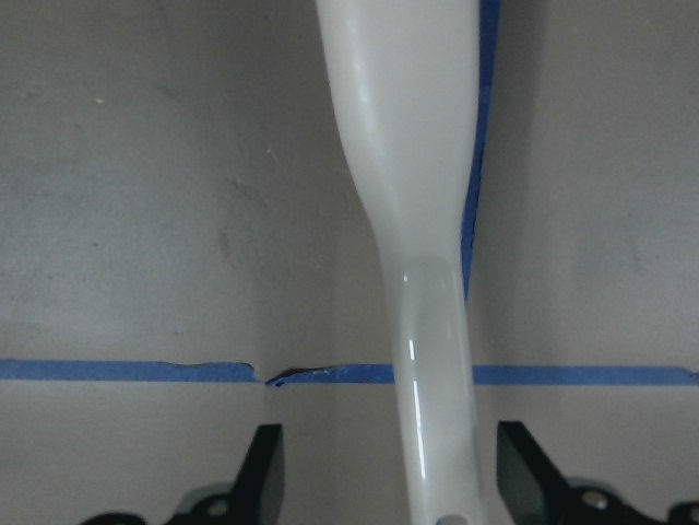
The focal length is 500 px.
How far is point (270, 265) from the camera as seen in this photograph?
200 mm

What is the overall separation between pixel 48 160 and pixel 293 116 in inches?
3.59

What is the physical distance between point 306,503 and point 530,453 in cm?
15.2

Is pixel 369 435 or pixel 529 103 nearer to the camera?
pixel 529 103

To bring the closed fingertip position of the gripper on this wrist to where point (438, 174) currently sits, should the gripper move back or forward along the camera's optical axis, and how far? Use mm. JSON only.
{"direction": "back", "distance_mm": 30}

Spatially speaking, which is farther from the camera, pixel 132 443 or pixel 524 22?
pixel 132 443

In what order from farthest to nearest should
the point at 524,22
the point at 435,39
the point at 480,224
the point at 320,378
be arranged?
the point at 320,378 > the point at 480,224 > the point at 524,22 > the point at 435,39

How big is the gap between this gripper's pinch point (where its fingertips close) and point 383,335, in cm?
6.0

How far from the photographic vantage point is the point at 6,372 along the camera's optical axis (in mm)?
217

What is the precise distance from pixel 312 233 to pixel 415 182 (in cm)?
7.3

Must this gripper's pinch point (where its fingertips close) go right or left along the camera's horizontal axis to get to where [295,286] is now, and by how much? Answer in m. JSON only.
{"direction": "left", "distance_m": 0.035}

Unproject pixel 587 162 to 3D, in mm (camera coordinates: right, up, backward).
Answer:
(86, 36, -187)

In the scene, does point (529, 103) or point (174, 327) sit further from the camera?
point (174, 327)

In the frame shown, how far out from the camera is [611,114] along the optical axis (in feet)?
0.594

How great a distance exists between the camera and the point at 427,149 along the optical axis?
0.419ft

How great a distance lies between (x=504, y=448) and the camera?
0.146m

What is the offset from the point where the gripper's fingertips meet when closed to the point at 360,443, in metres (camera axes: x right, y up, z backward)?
(-0.009, -0.025, -0.074)

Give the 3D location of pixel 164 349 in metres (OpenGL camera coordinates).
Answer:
(-0.081, -0.038, -0.214)

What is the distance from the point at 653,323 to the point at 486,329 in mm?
71

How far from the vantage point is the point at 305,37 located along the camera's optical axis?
0.558ft

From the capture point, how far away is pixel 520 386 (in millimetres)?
223

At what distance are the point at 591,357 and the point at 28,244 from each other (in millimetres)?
235

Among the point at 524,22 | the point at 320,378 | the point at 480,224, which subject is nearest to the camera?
the point at 524,22

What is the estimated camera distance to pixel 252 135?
0.597 feet

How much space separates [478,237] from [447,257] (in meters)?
0.063

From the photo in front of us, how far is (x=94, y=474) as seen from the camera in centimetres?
23.8

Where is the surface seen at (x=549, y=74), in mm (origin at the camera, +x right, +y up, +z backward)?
(67, 64, -176)
